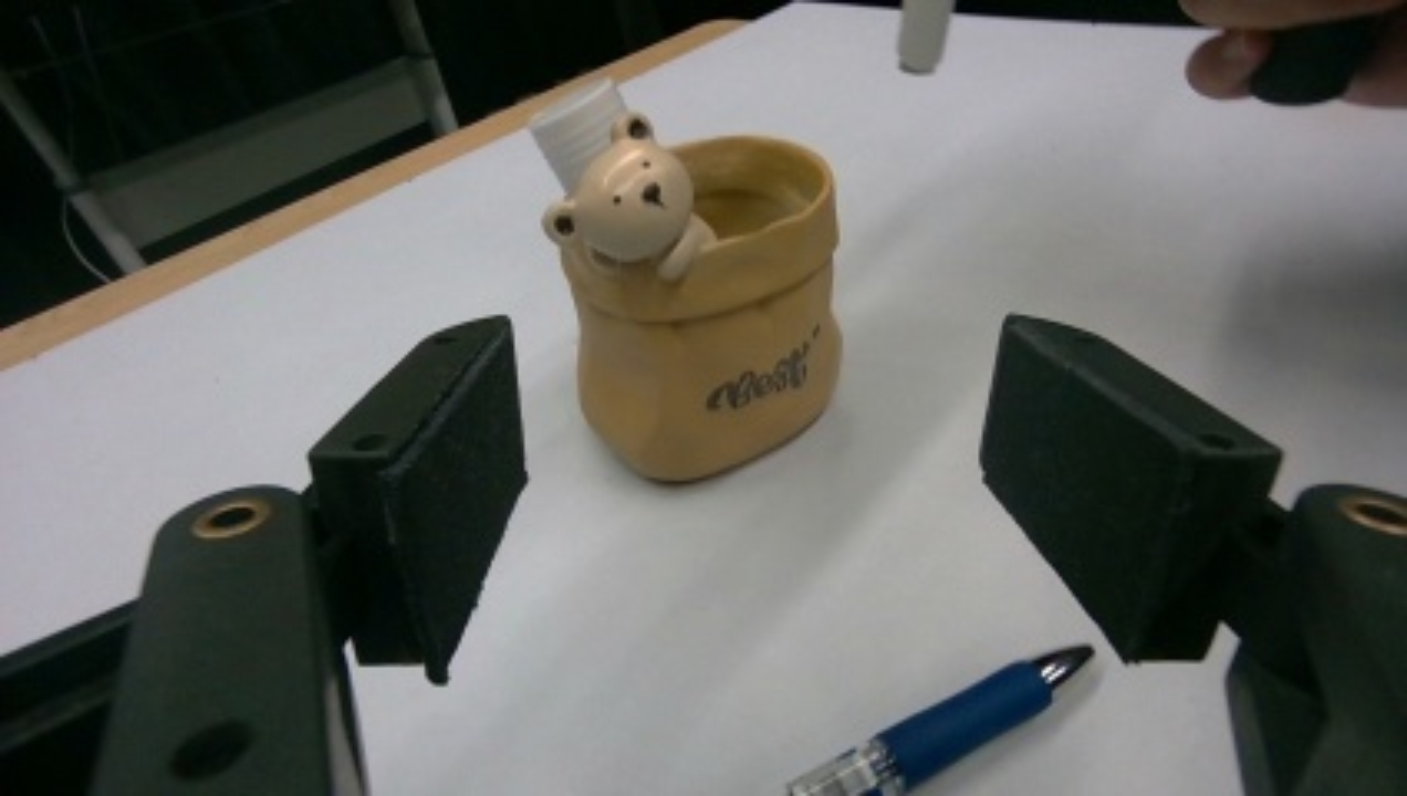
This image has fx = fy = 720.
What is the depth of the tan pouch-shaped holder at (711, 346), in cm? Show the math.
True span ≈ 7.0 cm
Opposite edges: (583, 325), (830, 292)
Span in pixels = sqrt((830 - 583)^2 + (325 - 292)^2) = 249 px
Depth = focal length * true span / span in pixels = 720 * 7.0 / 249 = 20.2 cm
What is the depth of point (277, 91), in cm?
183.3
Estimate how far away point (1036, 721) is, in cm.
15.8
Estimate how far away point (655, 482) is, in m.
0.226
